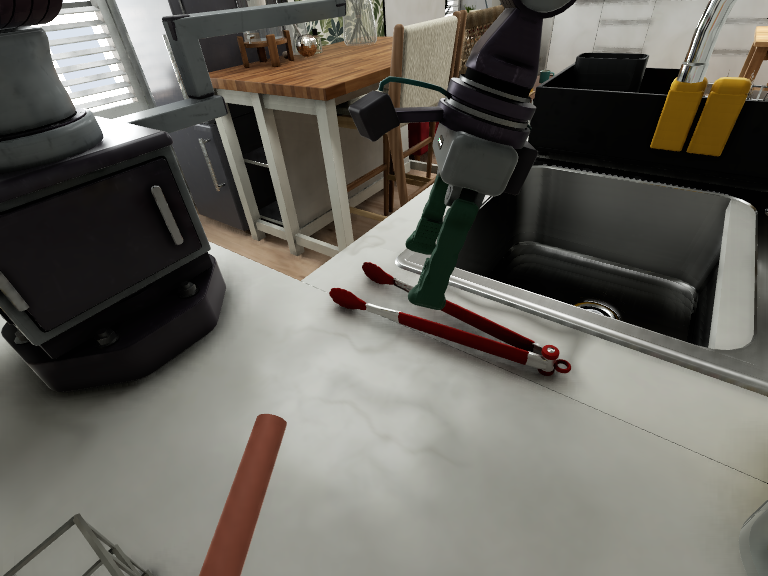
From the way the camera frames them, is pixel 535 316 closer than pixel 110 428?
No

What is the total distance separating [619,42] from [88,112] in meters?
5.618

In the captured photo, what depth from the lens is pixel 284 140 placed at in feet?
6.554

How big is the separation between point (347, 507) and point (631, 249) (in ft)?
2.428

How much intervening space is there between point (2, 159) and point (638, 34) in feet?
18.654

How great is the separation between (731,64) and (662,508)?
218.19 inches

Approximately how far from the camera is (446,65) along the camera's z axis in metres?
1.793

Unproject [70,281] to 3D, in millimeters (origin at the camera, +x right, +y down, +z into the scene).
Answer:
(-296, -6, 376)

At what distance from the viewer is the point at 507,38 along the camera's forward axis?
24.7 centimetres

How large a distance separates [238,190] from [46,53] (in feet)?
6.716

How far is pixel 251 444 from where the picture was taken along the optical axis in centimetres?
21.6

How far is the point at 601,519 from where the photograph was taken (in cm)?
29.2

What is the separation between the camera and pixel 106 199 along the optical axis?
1.242ft

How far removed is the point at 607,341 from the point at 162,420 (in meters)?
0.462

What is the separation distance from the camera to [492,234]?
0.766 metres

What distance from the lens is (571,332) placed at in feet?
1.447

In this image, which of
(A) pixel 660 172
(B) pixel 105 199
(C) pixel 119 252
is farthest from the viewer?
(A) pixel 660 172

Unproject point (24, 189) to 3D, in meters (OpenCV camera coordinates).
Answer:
(-0.296, -0.081, 0.328)

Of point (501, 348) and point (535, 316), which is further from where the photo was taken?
point (535, 316)

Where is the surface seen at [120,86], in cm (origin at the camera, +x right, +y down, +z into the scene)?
(-166.2, -127.1, 251.0)

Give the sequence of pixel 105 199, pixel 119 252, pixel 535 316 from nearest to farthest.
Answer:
pixel 105 199, pixel 119 252, pixel 535 316

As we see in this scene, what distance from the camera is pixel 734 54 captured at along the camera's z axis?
13.042ft

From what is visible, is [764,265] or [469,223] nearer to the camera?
[469,223]
